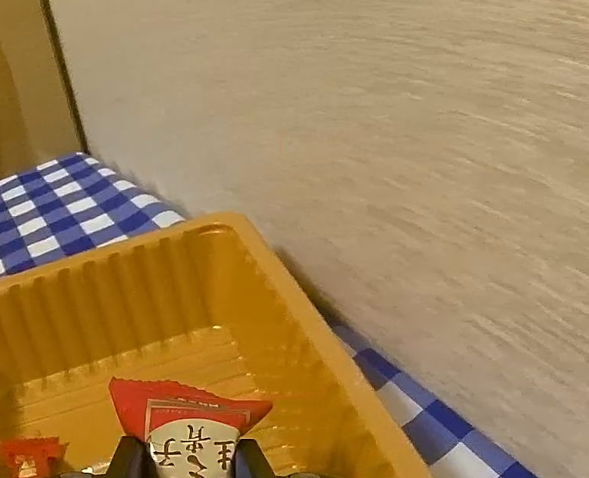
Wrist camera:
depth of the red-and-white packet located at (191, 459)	12.5 centimeters
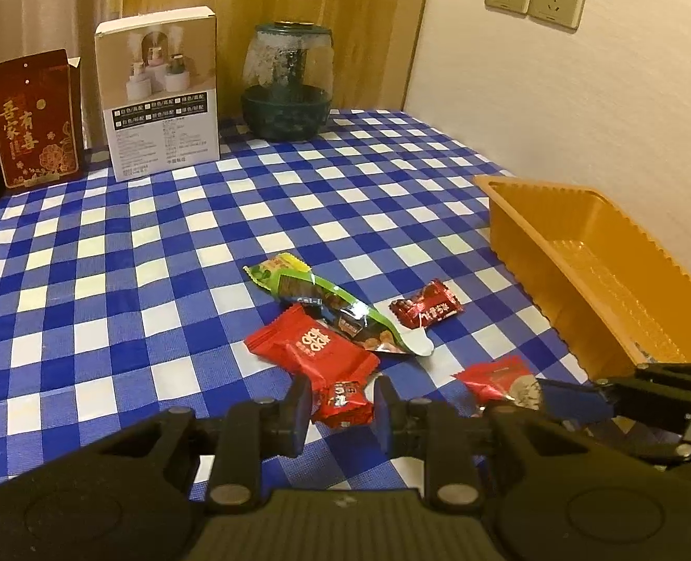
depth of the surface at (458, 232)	39.0 centimeters
